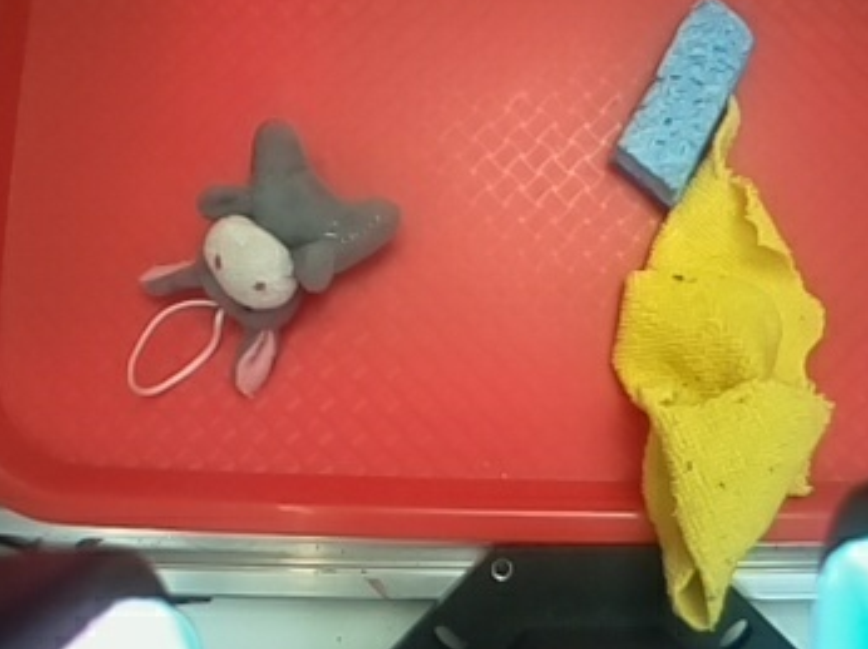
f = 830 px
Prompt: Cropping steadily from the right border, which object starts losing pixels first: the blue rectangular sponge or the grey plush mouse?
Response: The blue rectangular sponge

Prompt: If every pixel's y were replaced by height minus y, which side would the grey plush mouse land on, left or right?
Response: Left

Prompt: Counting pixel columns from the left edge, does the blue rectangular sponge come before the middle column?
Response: No

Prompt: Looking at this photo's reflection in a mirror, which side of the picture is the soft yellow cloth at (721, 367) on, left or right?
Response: Left

